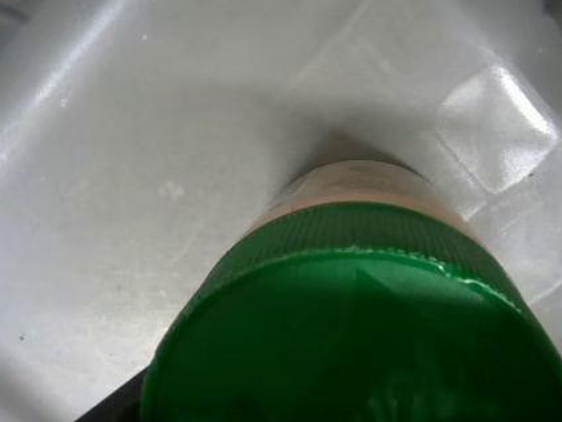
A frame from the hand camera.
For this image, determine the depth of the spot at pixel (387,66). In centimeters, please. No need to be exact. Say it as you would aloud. Thirteen centimetres
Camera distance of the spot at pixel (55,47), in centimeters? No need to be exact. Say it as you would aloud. Fourteen centimetres
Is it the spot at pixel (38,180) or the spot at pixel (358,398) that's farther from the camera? The spot at pixel (38,180)
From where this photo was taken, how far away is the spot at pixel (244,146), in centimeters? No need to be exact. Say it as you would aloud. Fourteen centimetres
